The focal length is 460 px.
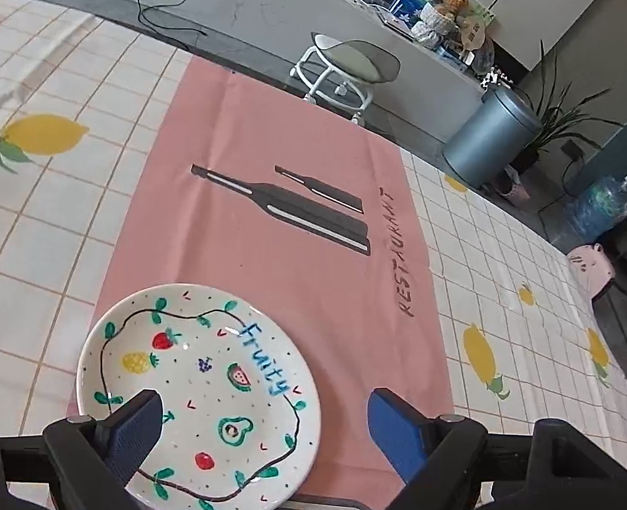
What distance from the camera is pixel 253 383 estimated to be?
0.880 feet

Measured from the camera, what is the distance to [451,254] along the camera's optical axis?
0.504 meters

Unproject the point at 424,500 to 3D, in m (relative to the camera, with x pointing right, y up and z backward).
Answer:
(0.020, -0.040, -0.067)

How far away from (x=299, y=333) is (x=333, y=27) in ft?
4.805

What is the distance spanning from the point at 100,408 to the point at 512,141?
1757 mm

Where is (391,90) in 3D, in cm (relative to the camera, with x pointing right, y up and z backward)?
(31.3, 63.8, -170.0)

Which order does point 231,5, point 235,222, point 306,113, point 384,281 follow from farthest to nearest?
1. point 231,5
2. point 306,113
3. point 384,281
4. point 235,222

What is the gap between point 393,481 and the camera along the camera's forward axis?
28.3 centimetres

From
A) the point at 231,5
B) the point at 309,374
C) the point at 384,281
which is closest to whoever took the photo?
the point at 309,374

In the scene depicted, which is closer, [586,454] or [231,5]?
[586,454]

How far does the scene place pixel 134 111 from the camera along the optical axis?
0.368 m

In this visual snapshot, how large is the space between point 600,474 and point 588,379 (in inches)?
23.39

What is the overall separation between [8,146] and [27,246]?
0.093 m

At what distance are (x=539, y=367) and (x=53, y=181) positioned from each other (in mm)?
521

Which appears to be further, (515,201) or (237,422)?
(515,201)

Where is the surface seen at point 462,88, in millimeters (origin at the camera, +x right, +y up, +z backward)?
(610, 673, -1709)

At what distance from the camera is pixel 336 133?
0.534 meters

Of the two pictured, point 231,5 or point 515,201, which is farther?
point 515,201

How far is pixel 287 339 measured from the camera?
29.3 centimetres

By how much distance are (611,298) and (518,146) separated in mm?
1228

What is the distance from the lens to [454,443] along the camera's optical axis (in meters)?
0.088

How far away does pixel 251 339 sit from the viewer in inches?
11.18

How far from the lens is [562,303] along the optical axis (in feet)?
2.070
